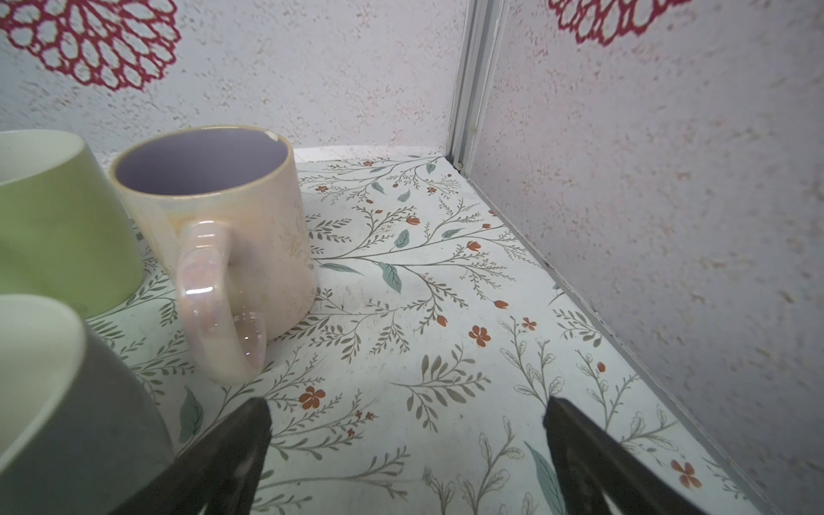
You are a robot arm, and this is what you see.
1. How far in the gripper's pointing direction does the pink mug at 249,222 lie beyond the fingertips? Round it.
approx. 7 cm
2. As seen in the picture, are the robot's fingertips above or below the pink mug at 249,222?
below
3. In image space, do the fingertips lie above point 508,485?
yes
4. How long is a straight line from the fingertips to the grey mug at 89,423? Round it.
approx. 10 cm
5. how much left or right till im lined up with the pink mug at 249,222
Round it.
left 8 cm
